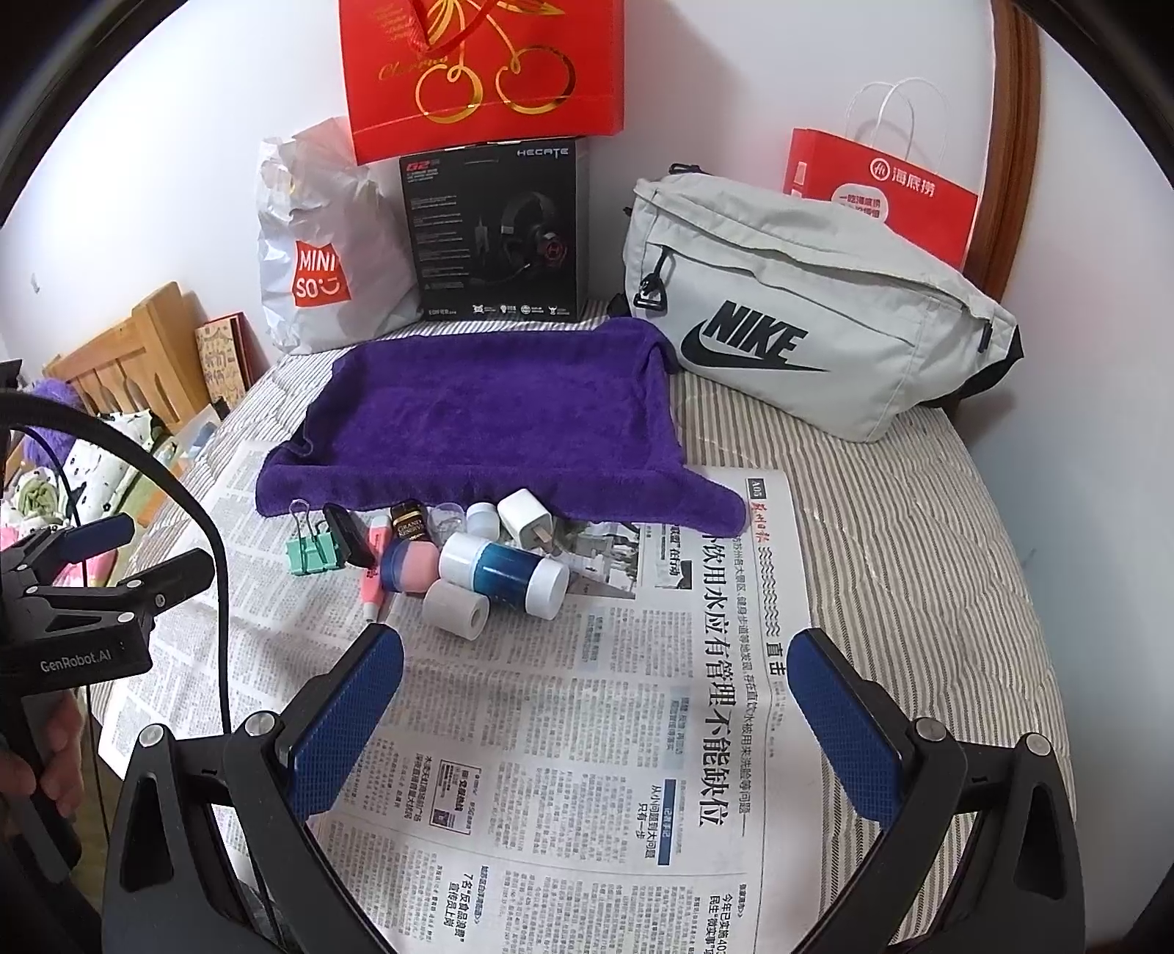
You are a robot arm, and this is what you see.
Q: If a laser pointer's dot moved from the roll to the grey Nike pouch on a screen displaying this picture, would it travel left or right?
A: Right.
Q: If you ran np.fliplr on the photo, which side would the grey Nike pouch appear on, right or left?
A: Left.
